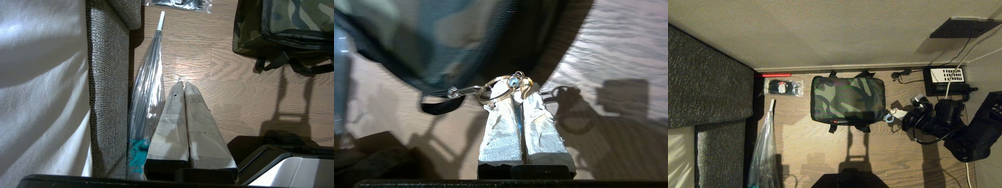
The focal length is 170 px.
[request] What is the distance between the camera and the point at [371, 133] in inches?
[reply] 19.5
[request] The point at [563, 74] from the point at [654, 106], distance in inches?
[reply] 5.0
[request] So how far away from us is the point at [367, 31] in this picture in inches?
[reply] 7.2
[request] What is the depth value of the point at [563, 74] in inches?
[reply] 10.5
[request] Depth reading at the point at [579, 143] in inches?
[reply] 10.5
[request] For this image, determine the depth of the point at [643, 56]. (Unit: inches)
[reply] 9.1
